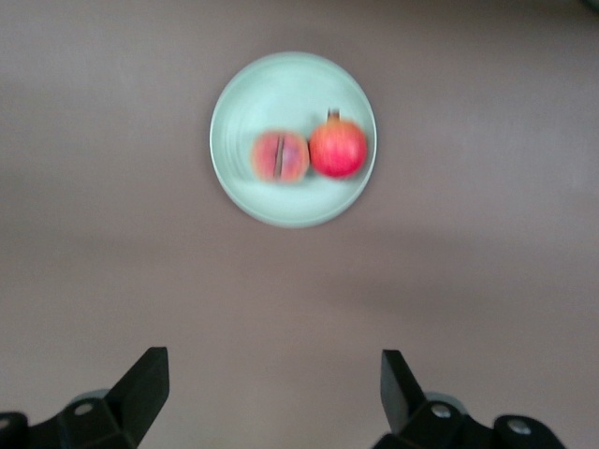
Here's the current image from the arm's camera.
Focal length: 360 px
- distance from camera to point (79, 83)? In centimeters, please.
- 49.1 cm
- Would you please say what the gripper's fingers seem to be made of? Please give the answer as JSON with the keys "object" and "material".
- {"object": "gripper fingers", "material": "seems to be black plastic or dark-coated metal, with metal screws"}
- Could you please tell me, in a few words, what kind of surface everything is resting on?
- A plain, smooth, greyish-brown surface
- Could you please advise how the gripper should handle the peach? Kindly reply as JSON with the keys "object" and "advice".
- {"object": "peach", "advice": "Grip it gently around its sides and lift slowly, as soft fruit can bruise."}
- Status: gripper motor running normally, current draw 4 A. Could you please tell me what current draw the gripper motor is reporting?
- The gripper motor is reporting a current draw of 4 A.
- How far into the scene is point (523, 196), counting from the camera? In centimeters, please.
- 53.8 cm
- From the camera, how far is the green plate located at (280, 84)? In centimeters, please.
- 49.3 cm
